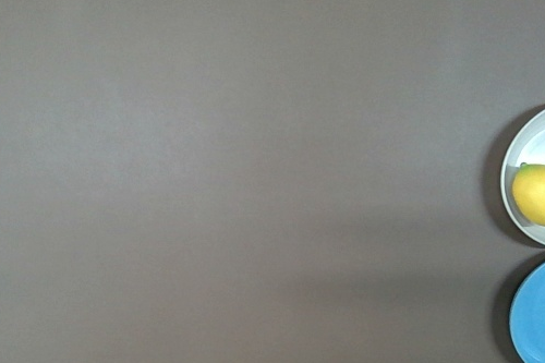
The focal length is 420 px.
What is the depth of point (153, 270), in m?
0.630
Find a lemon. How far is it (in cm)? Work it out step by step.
Position in the image: (544, 192)
Endpoints: (544, 165), (544, 225)
Size in the image = 225 - 165 = 60 px
Actual size ~ 7.7 cm
Distance = focal length * actual size / size in the image = 420 * 7.7 / 60 = 53.9 cm
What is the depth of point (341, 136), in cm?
58.6
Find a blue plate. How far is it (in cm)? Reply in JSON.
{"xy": [544, 307], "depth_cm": 59.2}
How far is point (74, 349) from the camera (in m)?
0.656
